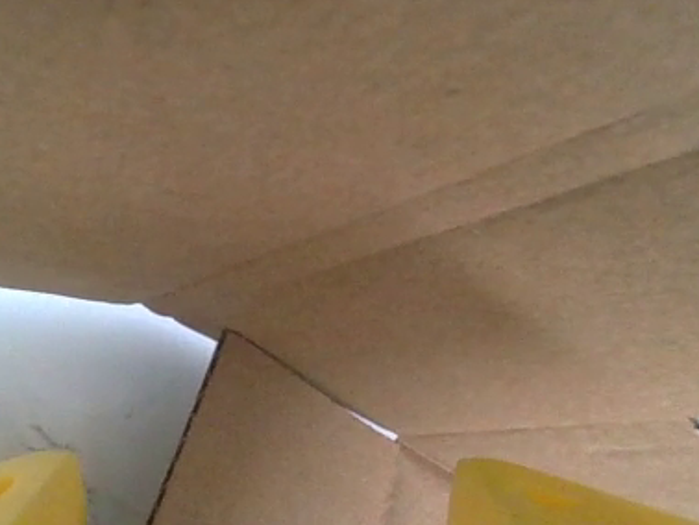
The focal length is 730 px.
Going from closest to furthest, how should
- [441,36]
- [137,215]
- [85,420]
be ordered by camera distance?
[441,36], [137,215], [85,420]

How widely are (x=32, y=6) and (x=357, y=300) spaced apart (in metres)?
0.050

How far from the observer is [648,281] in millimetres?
70

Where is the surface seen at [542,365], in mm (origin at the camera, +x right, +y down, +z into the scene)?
(23, 13, 92)

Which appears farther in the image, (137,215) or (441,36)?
(137,215)

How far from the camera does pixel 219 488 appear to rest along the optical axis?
0.332 ft

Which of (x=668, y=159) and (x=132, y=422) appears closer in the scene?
(x=668, y=159)

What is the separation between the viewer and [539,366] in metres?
0.092

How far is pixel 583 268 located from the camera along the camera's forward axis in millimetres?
70

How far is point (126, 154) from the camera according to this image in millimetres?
57

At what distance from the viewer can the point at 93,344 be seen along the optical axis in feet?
0.335

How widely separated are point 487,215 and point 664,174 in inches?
0.54

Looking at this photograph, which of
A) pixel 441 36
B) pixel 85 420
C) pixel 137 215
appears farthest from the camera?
pixel 85 420

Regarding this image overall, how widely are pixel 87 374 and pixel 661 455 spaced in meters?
0.081

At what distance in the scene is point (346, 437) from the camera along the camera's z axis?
12.2 centimetres

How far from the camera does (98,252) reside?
7.5 centimetres

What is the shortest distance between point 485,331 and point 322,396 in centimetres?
4.1

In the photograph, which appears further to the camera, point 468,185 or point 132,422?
point 132,422

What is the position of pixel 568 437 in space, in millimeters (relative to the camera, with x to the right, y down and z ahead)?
(32, 26, 113)

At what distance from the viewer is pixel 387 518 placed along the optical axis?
0.130 meters

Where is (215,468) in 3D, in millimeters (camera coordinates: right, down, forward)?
(-19, 29, 101)
